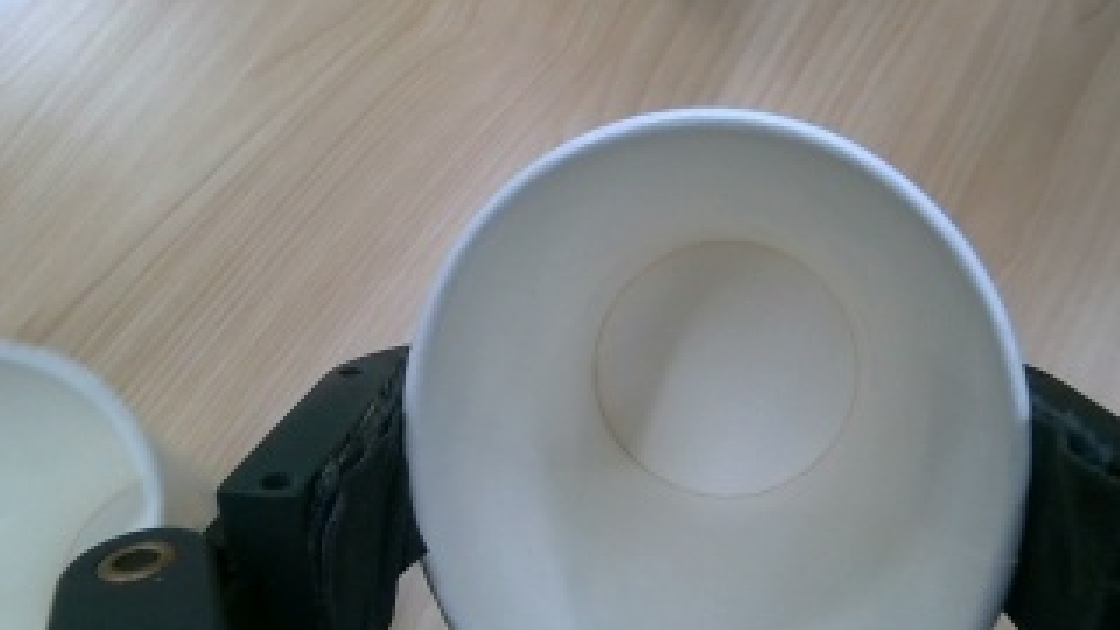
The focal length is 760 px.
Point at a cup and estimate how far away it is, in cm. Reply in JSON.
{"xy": [719, 442], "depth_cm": 13.1}
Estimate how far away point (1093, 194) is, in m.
0.242
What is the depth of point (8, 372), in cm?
13.5
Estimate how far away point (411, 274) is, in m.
0.224
